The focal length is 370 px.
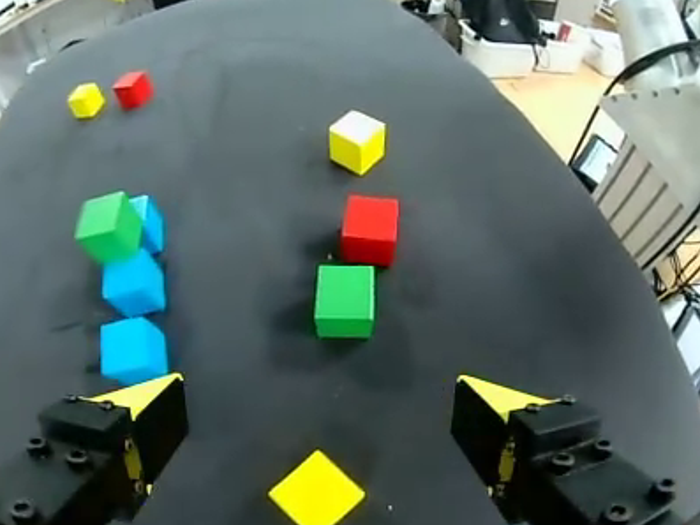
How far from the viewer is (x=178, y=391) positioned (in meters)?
0.098

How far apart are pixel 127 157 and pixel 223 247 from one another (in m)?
0.159

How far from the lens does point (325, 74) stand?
13.64 inches

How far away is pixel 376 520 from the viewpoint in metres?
0.154

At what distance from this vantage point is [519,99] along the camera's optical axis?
1560 millimetres

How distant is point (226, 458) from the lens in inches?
6.67

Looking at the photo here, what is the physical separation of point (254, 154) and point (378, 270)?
0.470 ft

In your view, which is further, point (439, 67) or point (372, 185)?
point (439, 67)

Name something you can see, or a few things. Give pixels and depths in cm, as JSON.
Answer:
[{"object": "yellow cube", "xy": [318, 492], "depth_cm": 13.8}]

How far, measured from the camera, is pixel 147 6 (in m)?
2.146

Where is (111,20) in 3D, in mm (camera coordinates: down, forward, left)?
(-1987, 2087, 1915)

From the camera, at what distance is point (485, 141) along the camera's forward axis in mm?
291

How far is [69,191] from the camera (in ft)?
0.897

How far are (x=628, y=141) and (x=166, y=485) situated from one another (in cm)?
67.4

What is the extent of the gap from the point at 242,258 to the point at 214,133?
14.1 centimetres

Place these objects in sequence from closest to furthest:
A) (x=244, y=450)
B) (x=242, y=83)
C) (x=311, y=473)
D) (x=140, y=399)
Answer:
(x=140, y=399) → (x=311, y=473) → (x=244, y=450) → (x=242, y=83)

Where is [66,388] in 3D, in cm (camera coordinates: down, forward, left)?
(8.7, 18.2, 18.4)

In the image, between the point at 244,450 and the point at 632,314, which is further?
the point at 632,314
